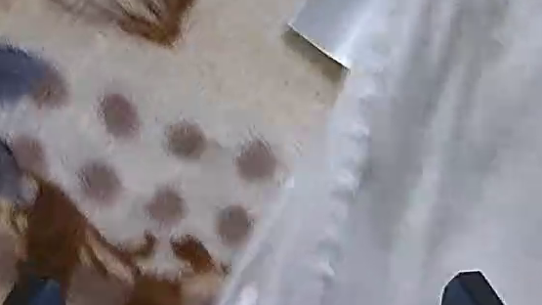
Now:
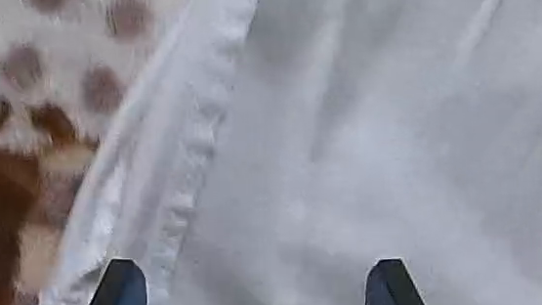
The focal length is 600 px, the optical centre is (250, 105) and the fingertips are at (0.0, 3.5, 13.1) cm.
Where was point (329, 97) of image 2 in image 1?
[437, 222]
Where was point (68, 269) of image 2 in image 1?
out of view
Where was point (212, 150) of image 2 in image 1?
[329, 277]
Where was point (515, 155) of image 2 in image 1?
out of view
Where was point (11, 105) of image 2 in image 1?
[156, 238]
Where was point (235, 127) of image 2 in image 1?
[350, 257]
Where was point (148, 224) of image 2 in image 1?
out of view
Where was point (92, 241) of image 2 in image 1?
out of view
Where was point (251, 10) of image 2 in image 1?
[362, 157]
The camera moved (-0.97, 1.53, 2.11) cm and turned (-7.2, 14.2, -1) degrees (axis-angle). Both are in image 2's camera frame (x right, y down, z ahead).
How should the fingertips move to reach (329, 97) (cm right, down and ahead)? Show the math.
In image 1: (437, 222)
Lens distortion: too large to triangulate
Estimated depth ≈ 16.0 cm
Right of the camera = (x - centre x) · depth / focal length = (329 - 250) · 16.0 / 600 = 2.1 cm
Down from the camera = (y - centre y) · depth / focal length = (97 - 105) · 16.0 / 600 = -0.2 cm
From the fingertips = (right, down, depth) - fingertips = (2.1, -0.2, 16.0) - (0.0, 3.5, 13.1) = (2.1, -3.7, 2.9) cm
If I closed now, would that point be between the fingertips? no
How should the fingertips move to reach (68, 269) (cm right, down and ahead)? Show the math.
In image 1: out of view, so can't triangulate
Estimated depth ≈ 12.9 cm
Right of the camera ≈ -4.2 cm
Down from the camera ≈ 3.7 cm
From the fingertips = (right, down, depth) - fingertips = (-4.2, 3.7, 12.9) - (0.0, 3.5, 13.1) = (-4.2, 0.2, -0.2) cm
If I closed now, would that point be between the fingertips? maybe
